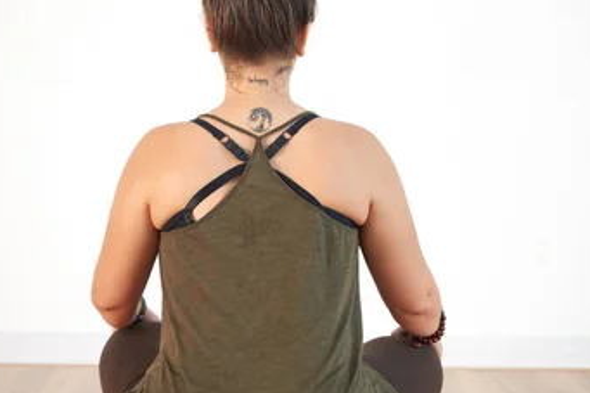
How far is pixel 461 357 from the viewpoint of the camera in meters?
4.26

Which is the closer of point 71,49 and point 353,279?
point 353,279

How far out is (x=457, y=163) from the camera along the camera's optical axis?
421 centimetres

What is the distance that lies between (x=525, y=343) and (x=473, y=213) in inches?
19.2

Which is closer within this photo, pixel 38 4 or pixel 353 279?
pixel 353 279

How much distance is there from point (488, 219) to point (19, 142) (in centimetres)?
161

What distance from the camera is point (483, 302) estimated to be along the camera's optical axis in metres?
4.27

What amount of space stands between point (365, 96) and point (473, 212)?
1.79ft

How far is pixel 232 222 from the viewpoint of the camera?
5.72ft

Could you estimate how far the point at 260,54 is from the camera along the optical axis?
5.96 feet

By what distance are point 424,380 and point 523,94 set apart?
7.72 ft

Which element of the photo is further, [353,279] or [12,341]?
[12,341]

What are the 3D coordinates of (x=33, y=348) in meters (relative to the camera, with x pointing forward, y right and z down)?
(4.24, -0.88, 0.51)

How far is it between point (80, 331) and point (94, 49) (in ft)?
3.13

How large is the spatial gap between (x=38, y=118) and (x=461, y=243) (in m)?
1.49

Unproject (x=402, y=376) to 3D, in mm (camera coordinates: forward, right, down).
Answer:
(1993, 173, 290)

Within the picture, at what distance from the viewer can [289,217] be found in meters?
1.75

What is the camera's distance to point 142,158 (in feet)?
5.91

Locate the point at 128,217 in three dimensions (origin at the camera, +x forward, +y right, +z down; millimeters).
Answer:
(1825, -242, 30)

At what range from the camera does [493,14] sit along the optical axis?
4185 millimetres

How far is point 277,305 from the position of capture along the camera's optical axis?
69.2 inches
